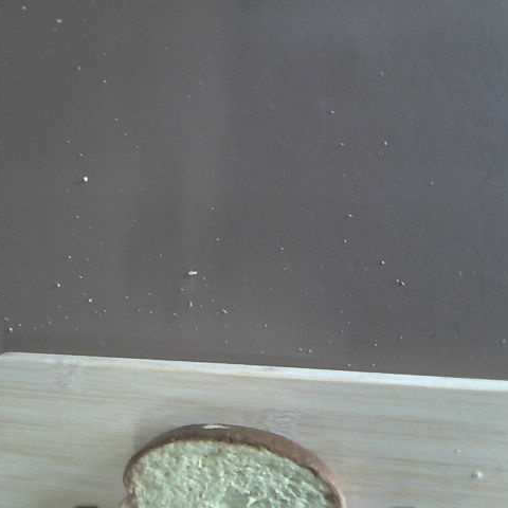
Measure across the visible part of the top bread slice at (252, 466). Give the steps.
Real span ≈ 9.4 cm
Edges: (126, 466), (325, 466)
Span in pixels = 325 - 126 = 199 px
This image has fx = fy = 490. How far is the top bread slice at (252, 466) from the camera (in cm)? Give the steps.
Distance = focal length · real span / span in pixels = 490 · 9.4 / 199 = 23.1 cm
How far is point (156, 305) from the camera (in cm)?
27.1
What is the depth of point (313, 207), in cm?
25.0
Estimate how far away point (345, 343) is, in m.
0.248
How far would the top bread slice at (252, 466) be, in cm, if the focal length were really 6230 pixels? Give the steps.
Distance = focal length · real span / span in pixels = 6230 · 9.4 / 199 = 294.3 cm
